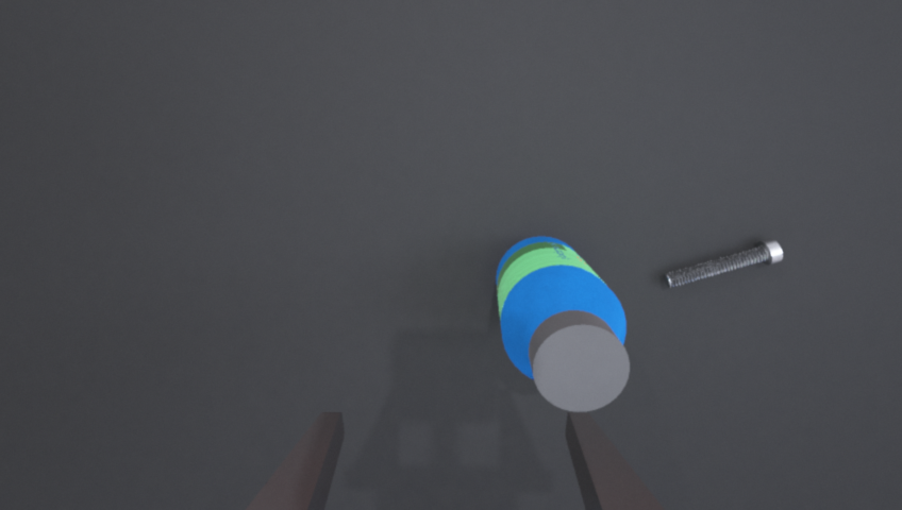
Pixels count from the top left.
Right now, the spot at pixel (76, 443) is 308 millimetres from the gripper tips.
Relative to the jaws, the side-to-side position of the bolt at (728, 262) is 135 millimetres to the right.
Projected onto the approach axis, the distance from the fingertips to the bolt at (728, 262) comes to 121 millimetres.
The bottle at (562, 324) sits 52 millimetres from the gripper's fingertips.
For alignment with the spot at pixel (303, 374), the direction of travel is left.
